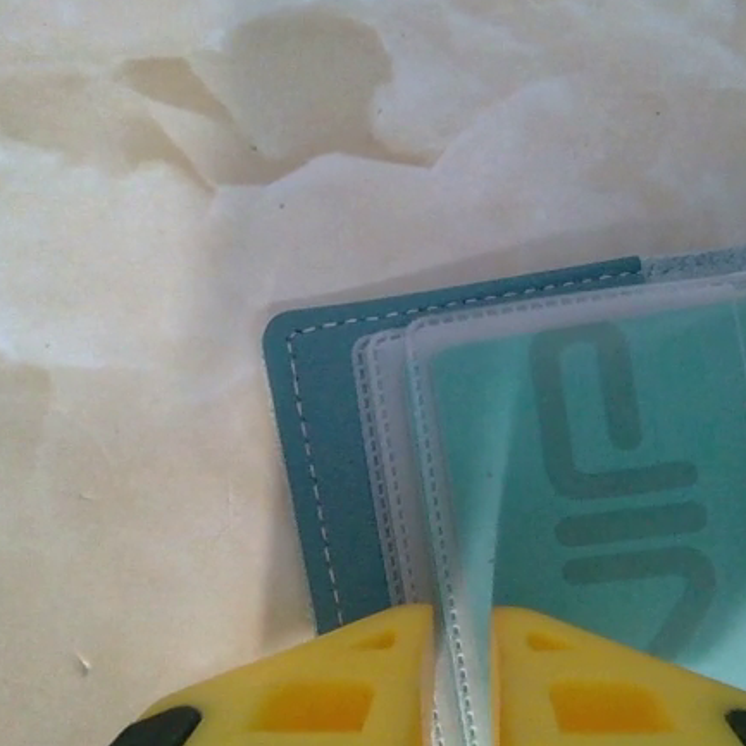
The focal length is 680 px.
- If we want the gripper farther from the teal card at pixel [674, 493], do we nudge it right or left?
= left
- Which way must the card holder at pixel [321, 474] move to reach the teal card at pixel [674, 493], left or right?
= right
